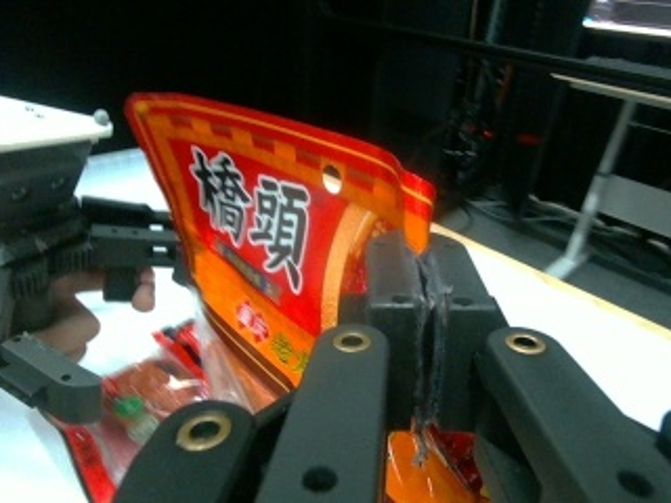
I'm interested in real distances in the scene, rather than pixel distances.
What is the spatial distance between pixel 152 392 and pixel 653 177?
1.89m

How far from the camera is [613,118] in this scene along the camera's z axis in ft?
5.76

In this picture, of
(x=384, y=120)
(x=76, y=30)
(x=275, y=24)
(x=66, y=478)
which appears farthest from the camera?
(x=384, y=120)

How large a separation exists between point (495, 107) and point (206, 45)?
1.39 meters

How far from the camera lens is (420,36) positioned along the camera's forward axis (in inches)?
49.55

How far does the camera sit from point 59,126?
8.70 inches

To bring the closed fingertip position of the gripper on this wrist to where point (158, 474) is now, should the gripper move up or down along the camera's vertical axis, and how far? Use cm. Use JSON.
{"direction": "down", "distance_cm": 1.8}

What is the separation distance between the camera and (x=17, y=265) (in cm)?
22.3

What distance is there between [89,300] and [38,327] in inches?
8.22

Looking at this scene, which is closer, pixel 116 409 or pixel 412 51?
pixel 116 409

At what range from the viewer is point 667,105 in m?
0.98

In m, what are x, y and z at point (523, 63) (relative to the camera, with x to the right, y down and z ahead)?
(0.465, -0.464, 1.092)

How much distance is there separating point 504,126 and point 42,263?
2.13 metres

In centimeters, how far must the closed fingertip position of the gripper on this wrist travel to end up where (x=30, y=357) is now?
15.6

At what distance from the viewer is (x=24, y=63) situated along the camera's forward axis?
2.785ft

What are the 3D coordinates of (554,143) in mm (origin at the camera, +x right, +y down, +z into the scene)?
(953, -470, 1912)

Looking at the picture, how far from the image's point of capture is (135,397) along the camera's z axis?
32.3 centimetres

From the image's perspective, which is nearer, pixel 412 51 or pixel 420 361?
pixel 420 361

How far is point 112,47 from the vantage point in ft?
3.19

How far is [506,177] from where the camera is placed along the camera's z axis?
2.11 m

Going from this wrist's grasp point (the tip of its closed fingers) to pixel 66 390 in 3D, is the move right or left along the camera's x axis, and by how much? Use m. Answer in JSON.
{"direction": "left", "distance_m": 0.116}

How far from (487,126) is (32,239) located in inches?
84.36

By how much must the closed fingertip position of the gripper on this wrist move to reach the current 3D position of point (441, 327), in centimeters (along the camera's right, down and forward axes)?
(0.2, 0.7, -3.2)

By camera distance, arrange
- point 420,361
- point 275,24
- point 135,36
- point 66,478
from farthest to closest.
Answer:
point 275,24, point 135,36, point 66,478, point 420,361

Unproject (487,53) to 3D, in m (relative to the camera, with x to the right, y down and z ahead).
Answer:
(0.389, -0.506, 1.134)

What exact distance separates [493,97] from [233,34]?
1286 millimetres

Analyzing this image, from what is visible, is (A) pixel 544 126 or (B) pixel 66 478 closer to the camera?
(B) pixel 66 478
